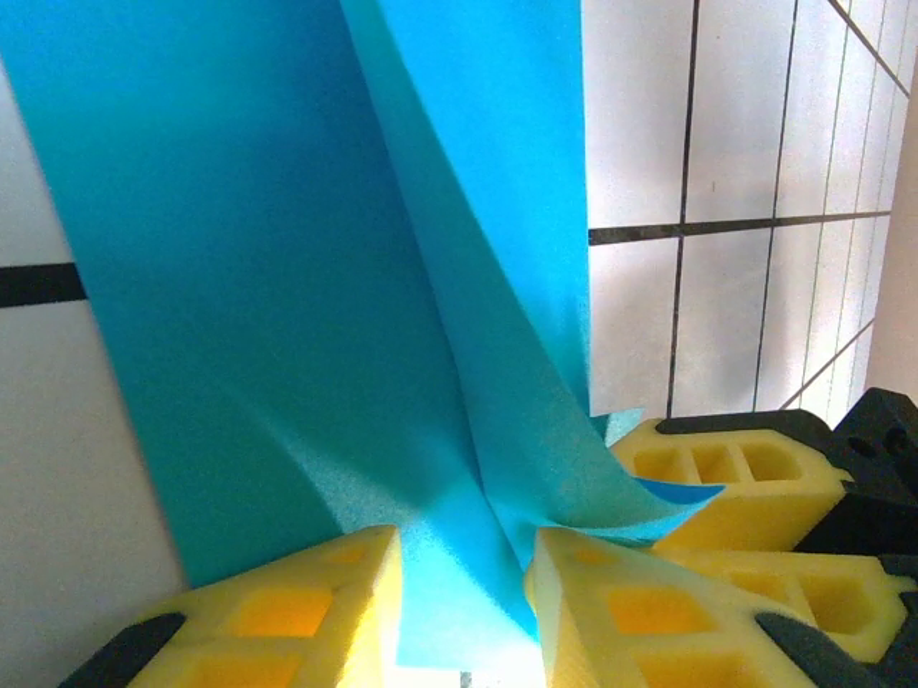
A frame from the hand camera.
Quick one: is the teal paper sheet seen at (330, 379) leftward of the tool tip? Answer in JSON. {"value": true}
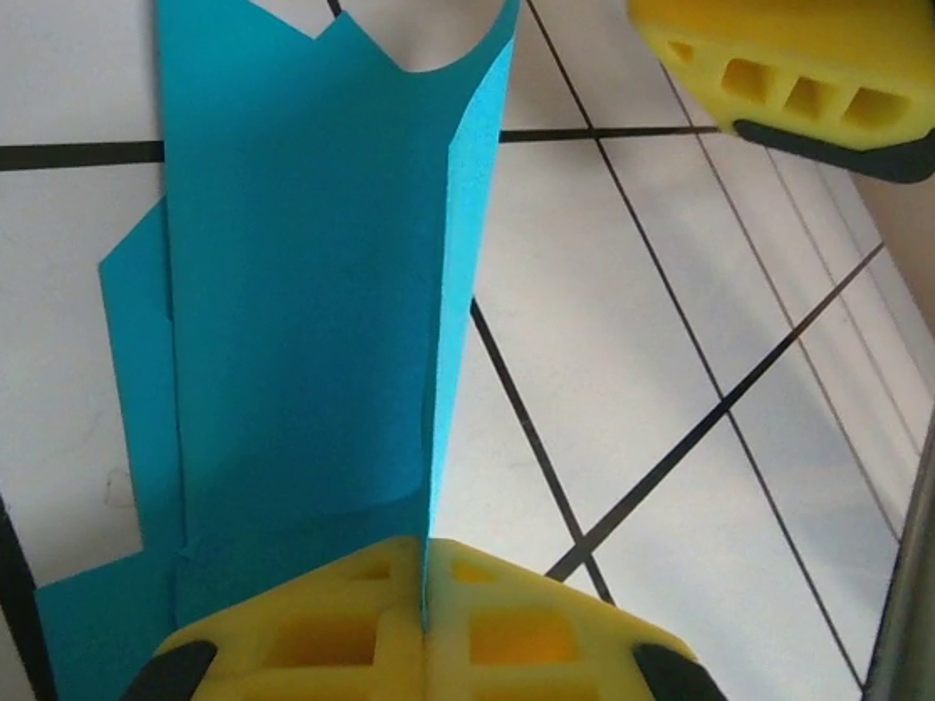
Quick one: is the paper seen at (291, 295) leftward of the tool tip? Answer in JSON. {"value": true}
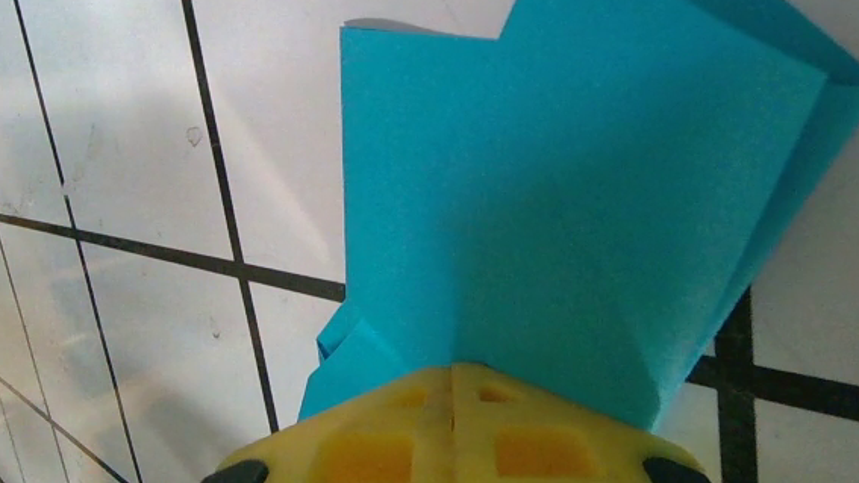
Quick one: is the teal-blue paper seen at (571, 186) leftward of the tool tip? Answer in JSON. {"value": false}
